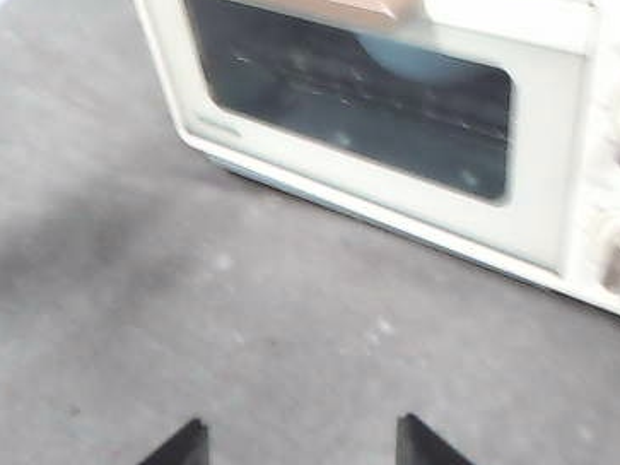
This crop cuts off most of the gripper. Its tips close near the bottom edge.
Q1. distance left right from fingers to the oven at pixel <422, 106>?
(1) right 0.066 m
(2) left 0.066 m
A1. 1

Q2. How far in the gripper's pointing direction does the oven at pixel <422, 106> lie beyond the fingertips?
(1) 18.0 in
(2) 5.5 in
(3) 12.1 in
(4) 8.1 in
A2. 3

